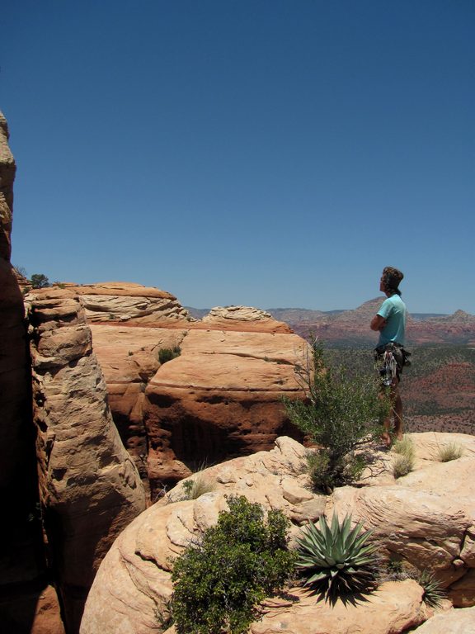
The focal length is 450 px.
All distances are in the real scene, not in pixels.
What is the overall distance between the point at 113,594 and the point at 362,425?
4401mm

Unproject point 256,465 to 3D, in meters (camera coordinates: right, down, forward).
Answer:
(0.35, 2.69, 8.10)

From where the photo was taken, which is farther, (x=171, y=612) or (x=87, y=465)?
(x=87, y=465)

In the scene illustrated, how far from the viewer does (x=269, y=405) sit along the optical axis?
9.84 meters

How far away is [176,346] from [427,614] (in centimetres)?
841

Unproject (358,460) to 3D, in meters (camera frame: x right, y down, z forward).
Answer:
(1.89, 2.24, 6.98)

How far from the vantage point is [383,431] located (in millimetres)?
7691

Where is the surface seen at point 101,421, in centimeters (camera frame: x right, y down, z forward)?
(-246, 189, 808)

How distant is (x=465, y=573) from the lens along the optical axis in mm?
5594

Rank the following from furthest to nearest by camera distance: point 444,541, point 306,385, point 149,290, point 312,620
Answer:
point 149,290 → point 306,385 → point 444,541 → point 312,620

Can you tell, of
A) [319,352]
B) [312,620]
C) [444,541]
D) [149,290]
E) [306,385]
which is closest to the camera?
[312,620]

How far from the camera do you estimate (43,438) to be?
7.99 meters

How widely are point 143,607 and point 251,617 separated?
159 centimetres

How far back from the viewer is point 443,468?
22.4 ft

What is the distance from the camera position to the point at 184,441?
10.2m

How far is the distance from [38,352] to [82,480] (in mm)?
2458

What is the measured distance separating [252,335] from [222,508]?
6078 mm

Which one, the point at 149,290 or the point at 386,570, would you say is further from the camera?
the point at 149,290

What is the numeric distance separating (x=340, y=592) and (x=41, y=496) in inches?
232

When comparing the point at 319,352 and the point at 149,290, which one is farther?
the point at 149,290

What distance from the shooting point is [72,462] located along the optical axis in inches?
301

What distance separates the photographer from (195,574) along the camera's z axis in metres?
5.03

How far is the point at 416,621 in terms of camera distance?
470 cm
